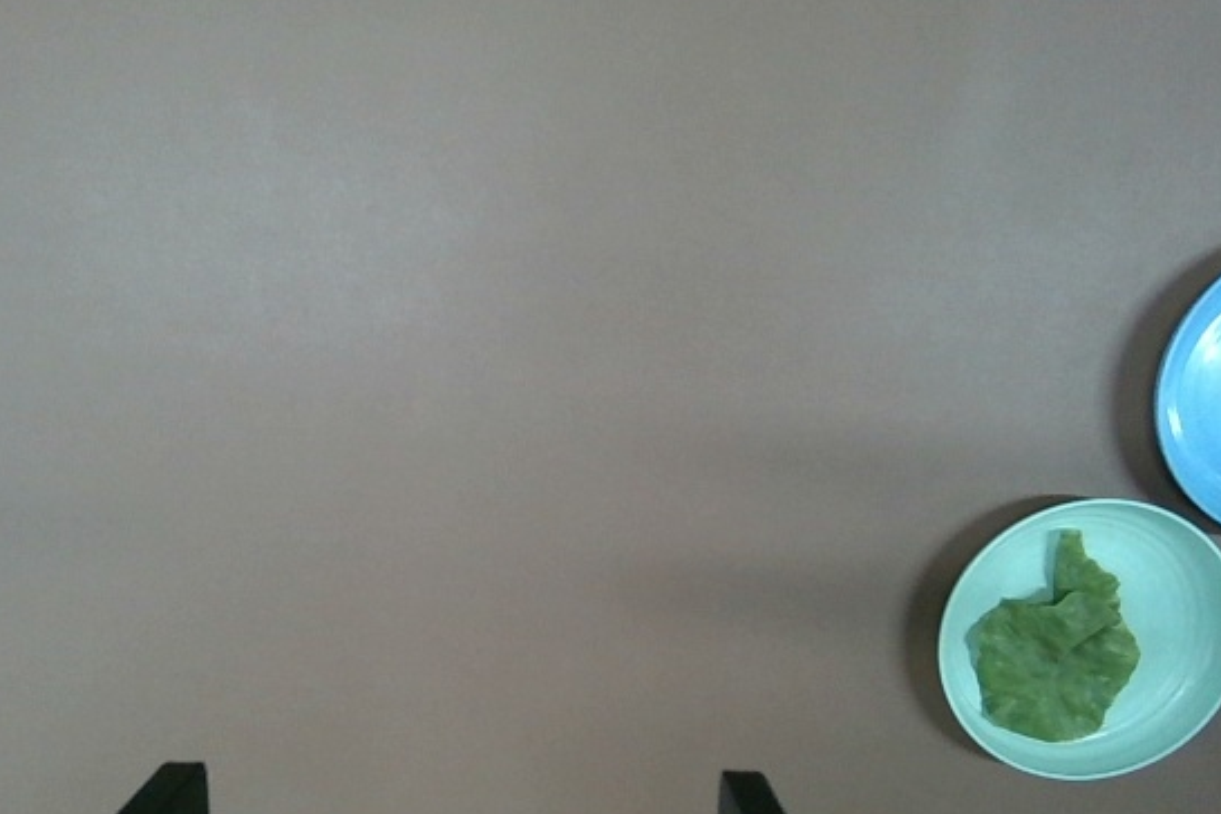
Grasp planning: width of the lettuce at pixel (1054,660)?
a: 229 millimeters b: 427 millimeters c: 793 millimeters d: 123 millimeters
d
Find the real distance, not the image one, between the lettuce at pixel (1054,660) and the mint plate at pixel (1175,589).
a: 670 millimeters b: 345 millimeters c: 92 millimeters d: 178 millimeters
c
